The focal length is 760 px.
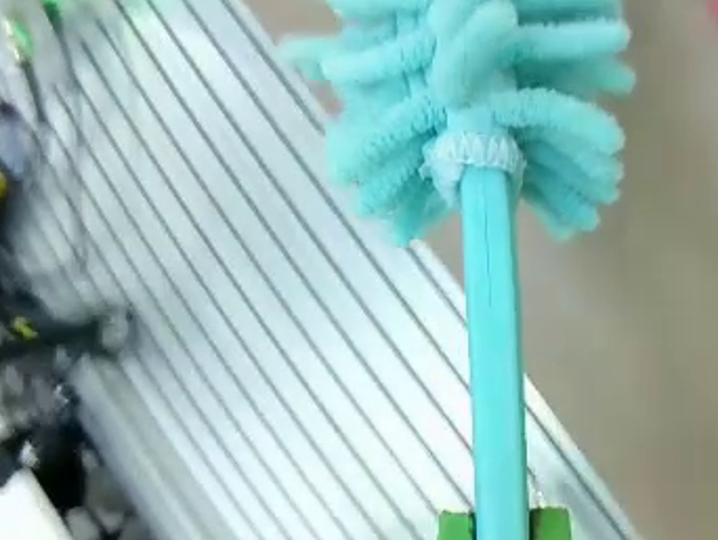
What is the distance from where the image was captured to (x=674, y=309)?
1.084 ft

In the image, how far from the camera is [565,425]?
365mm

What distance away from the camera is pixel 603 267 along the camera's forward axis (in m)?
0.346

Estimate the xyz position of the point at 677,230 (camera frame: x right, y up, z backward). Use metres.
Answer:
(0.145, 0.020, -0.326)

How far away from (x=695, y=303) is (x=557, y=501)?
242 millimetres

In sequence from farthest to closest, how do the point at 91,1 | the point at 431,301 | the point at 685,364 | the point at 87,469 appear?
1. the point at 87,469
2. the point at 91,1
3. the point at 431,301
4. the point at 685,364

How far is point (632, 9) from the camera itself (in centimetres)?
32.3

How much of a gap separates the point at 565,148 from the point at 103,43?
25.71 inches

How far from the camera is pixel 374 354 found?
0.578m

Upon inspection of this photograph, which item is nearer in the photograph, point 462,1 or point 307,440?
point 462,1

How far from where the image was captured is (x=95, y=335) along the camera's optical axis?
571mm

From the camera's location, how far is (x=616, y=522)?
0.491m

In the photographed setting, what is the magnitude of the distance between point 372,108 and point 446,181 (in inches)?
0.82

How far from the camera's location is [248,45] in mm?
606

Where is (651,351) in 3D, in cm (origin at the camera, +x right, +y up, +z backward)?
(13.9, -3.8, -33.9)

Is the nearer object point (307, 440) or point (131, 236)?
point (307, 440)

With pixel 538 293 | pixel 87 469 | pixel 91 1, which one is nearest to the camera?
pixel 538 293

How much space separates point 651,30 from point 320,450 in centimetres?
42.9

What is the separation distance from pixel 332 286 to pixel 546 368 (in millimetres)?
253

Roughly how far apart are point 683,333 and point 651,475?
0.075 metres

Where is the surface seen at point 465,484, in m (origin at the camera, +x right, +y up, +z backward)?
(0.079, -0.162, -0.553)

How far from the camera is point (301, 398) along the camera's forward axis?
0.617 meters

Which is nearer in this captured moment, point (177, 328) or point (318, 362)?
point (318, 362)
